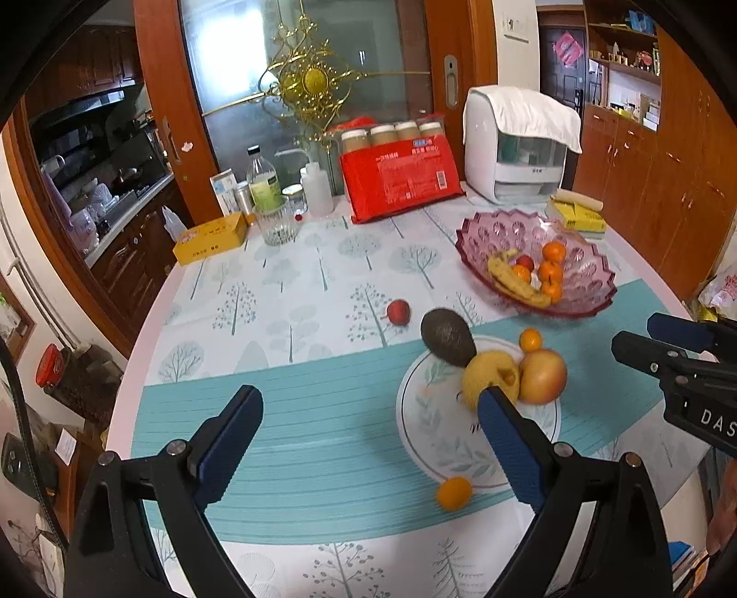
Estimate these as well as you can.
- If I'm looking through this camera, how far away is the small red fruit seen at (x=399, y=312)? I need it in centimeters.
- approx. 37.5 centimeters
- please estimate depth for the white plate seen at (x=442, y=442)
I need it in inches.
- approx. 10.8 inches
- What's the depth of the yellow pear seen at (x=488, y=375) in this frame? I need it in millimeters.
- approx. 262 millimeters
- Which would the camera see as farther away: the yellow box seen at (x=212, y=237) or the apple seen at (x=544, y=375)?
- the yellow box
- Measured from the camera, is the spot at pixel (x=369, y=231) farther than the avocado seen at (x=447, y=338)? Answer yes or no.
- yes
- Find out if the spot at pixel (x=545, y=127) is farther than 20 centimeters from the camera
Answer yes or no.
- yes
